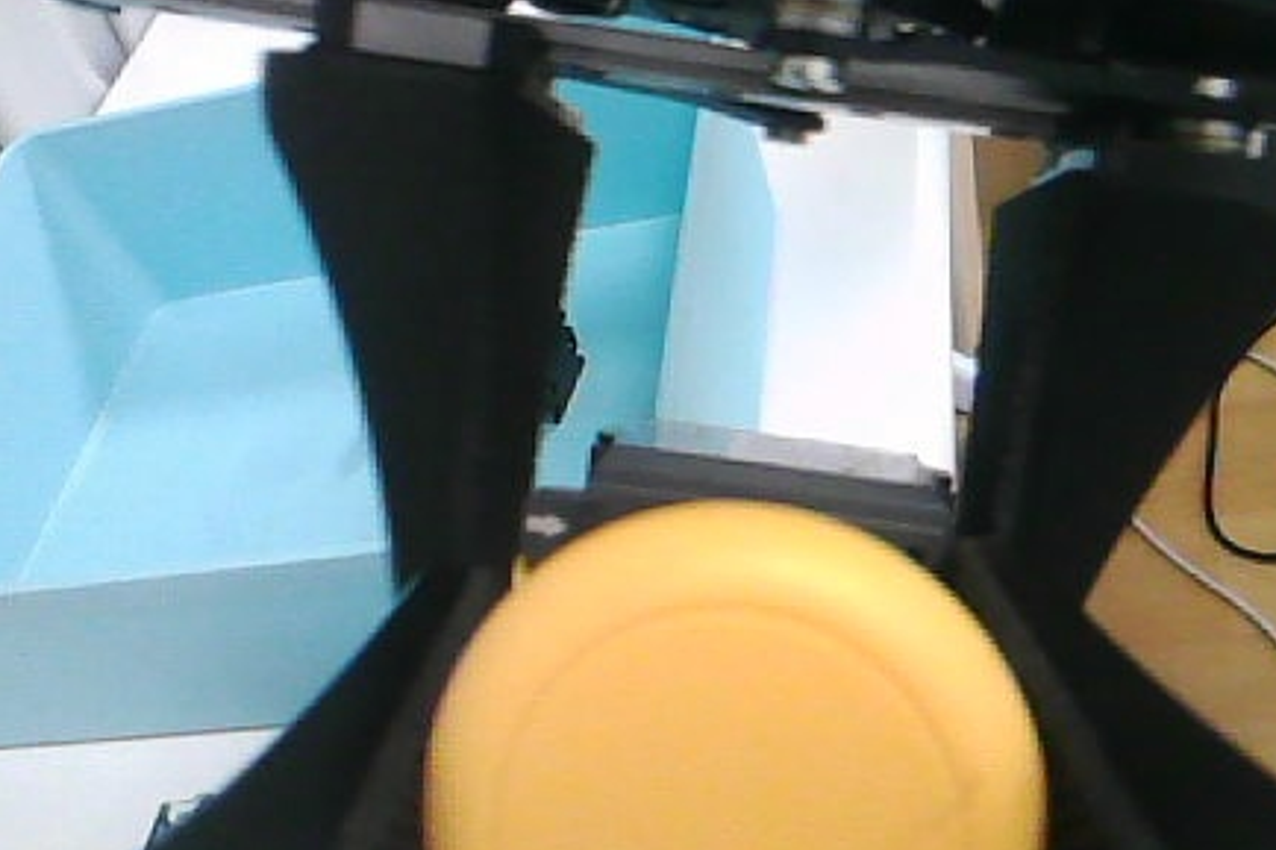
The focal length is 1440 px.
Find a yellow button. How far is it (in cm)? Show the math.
Position in the image: (733, 775)
Endpoints: (427, 776), (1042, 776)
Apparent span = 1042 - 427 = 615 px
Physical span: about 3.8 cm
Distance = focal length * physical span / apparent span = 1440 * 3.8 / 615 = 8.9 cm
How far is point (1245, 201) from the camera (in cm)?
12.3
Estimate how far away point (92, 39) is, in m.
0.83
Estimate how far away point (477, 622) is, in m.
0.11
